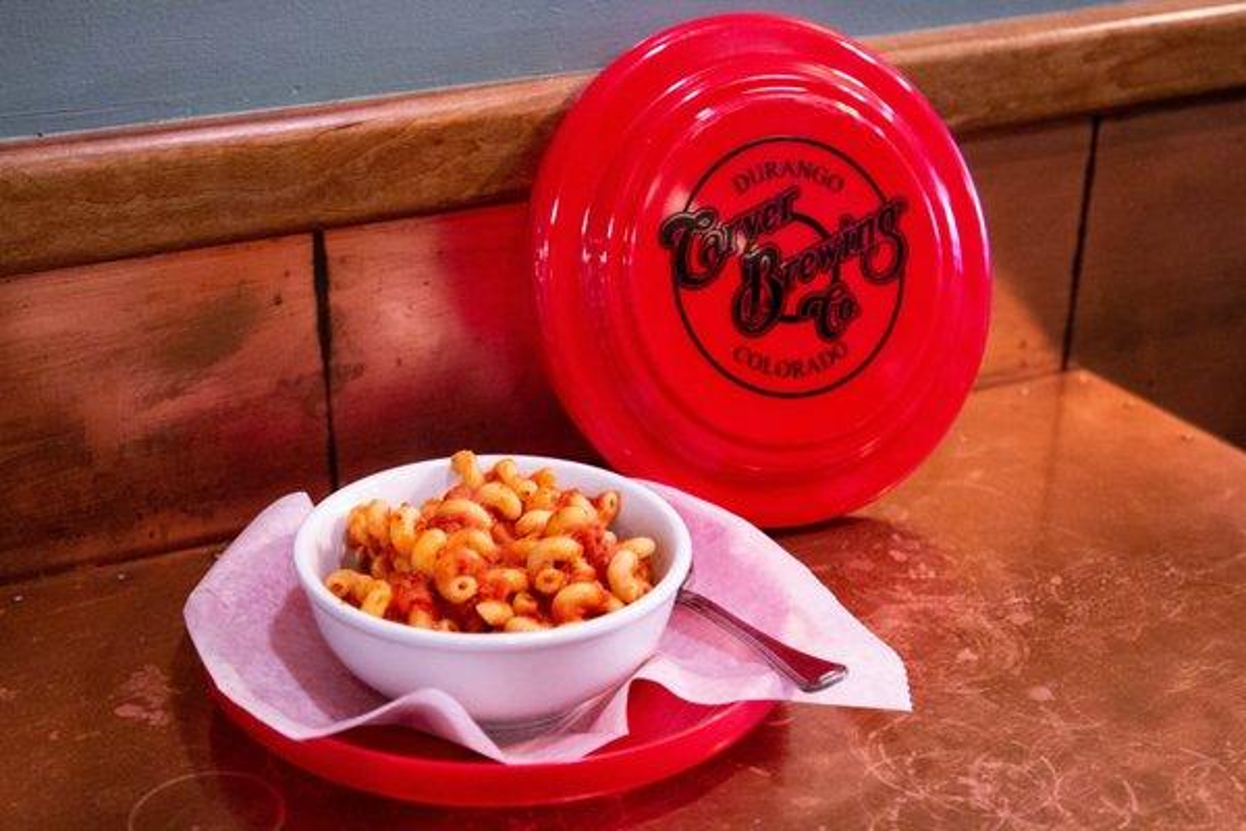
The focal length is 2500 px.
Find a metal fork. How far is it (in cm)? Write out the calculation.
Position in the image: (767, 645)
Opposite edges: (678, 595), (833, 684)
Apparent size = √((833 − 678)² + (684 − 595)²) = 179 px
Real size ≈ 7.5 cm
Depth = focal length × real size ÷ apparent size = 2500 × 7.5 ÷ 179 = 104.7 cm
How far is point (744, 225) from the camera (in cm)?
119.1
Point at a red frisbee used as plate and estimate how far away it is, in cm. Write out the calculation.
Position in the image: (516, 786)
Opposite edges: (241, 728), (773, 707)
Apparent size = √((773 − 241)² + (728 − 707)²) = 532 px
Real size ≈ 21.2 cm
Depth = focal length × real size ÷ apparent size = 2500 × 21.2 ÷ 532 = 99.6 cm
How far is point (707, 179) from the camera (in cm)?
118.1
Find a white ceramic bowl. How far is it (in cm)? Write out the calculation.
Position in the image: (495, 655)
Opposite edges: (308, 597), (669, 609)
Apparent size = √((669 − 308)² + (609 − 597)²) = 361 px
Real size ≈ 14.4 cm
Depth = focal length × real size ÷ apparent size = 2500 × 14.4 ÷ 361 = 99.7 cm
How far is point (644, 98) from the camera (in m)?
1.17
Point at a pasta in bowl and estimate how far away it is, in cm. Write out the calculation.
Position in the image: (495, 578)
Opposite edges: (300, 578), (678, 582)
Apparent size = √((678 − 300)² + (582 − 578)²) = 378 px
Real size ≈ 15.4 cm
Depth = focal length × real size ÷ apparent size = 2500 × 15.4 ÷ 378 = 101.9 cm
